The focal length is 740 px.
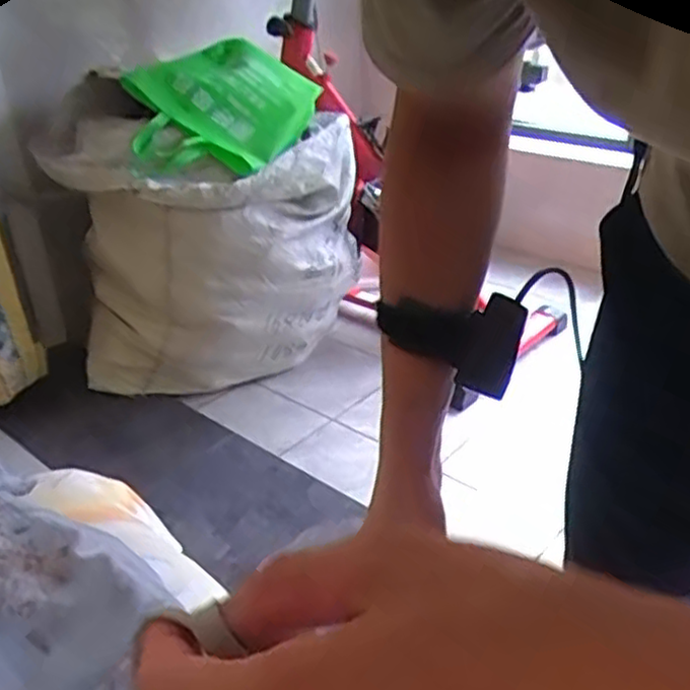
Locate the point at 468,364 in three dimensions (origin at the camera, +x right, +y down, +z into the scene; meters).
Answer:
(0.084, 0.013, 0.502)

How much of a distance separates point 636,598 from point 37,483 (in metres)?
0.81

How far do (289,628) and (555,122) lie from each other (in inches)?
37.25

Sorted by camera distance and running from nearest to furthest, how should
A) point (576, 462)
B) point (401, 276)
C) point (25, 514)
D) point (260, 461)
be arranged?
point (401, 276) → point (576, 462) → point (25, 514) → point (260, 461)

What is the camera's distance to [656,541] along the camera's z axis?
0.64m

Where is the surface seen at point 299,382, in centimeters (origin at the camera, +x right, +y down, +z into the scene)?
(-12.1, 10.0, 199.0)

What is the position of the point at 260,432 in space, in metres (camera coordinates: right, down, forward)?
(-0.201, 0.208, 1.759)

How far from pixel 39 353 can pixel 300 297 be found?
0.77m

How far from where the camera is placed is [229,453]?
1.67 meters

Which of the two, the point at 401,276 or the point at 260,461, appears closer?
the point at 401,276

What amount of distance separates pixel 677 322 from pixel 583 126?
17.27 inches

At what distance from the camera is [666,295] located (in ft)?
2.15

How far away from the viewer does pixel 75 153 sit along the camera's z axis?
7.612 ft

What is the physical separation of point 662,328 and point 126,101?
149.1cm

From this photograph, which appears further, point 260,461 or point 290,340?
point 290,340

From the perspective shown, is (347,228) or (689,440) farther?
(347,228)

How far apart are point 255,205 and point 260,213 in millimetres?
22

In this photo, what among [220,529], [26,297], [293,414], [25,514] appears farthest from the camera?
[26,297]

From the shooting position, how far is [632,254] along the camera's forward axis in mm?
609

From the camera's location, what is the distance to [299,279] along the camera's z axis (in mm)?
1825

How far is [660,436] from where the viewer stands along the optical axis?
2.143ft

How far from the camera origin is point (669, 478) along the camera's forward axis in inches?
25.52

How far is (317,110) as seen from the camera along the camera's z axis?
6.249 feet
